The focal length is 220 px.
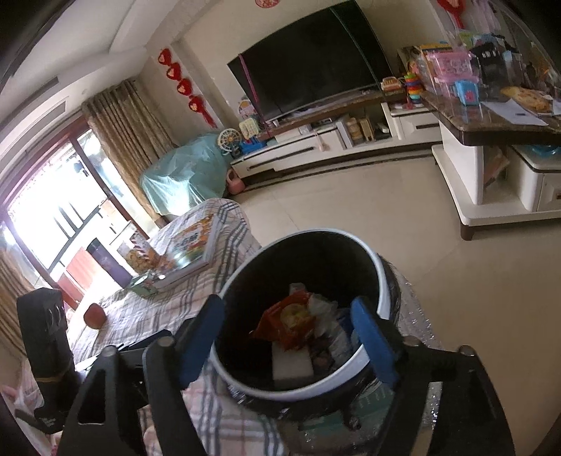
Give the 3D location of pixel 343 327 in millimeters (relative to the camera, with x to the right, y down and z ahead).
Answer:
(70, 103, 236)

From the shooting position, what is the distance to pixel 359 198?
3.801 feet

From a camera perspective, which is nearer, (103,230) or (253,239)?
(253,239)

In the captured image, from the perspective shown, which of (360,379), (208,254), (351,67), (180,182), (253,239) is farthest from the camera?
(180,182)

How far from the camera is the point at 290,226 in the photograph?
50.62 inches

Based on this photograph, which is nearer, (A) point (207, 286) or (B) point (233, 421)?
(B) point (233, 421)

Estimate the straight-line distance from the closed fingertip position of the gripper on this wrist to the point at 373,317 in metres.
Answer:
0.057

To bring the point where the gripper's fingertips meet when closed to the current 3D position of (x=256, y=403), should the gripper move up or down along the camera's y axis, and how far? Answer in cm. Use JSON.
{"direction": "down", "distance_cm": 10.5}

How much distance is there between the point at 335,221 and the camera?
44.30 inches

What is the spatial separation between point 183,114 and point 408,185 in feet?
8.166

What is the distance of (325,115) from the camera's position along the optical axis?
132.1 centimetres

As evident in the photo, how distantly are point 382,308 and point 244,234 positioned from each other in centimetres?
41.4

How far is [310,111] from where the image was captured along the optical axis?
56.32 inches

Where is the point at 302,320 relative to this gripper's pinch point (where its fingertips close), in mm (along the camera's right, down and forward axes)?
(21, 64, 133)

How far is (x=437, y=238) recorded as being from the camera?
701 mm

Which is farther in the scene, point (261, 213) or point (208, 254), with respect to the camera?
point (261, 213)

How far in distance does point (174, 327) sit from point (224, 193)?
189.5cm

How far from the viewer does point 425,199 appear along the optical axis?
87.6 cm

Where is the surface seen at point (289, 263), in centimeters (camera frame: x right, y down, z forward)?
(0.6, 3.1, 29.1)

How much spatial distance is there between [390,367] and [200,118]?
261.1 centimetres

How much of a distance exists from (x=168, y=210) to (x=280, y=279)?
2253 mm

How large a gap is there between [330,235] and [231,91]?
7.065ft

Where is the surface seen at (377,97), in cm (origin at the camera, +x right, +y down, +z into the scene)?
(59.3, -91.9, 106.6)

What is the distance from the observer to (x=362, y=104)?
1141 mm

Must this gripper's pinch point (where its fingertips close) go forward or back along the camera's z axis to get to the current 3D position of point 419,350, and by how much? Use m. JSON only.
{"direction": "back", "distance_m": 0.066}

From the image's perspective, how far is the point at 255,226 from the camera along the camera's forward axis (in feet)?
4.863

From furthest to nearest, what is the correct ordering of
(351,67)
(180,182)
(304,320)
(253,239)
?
(180,182) > (351,67) > (253,239) > (304,320)
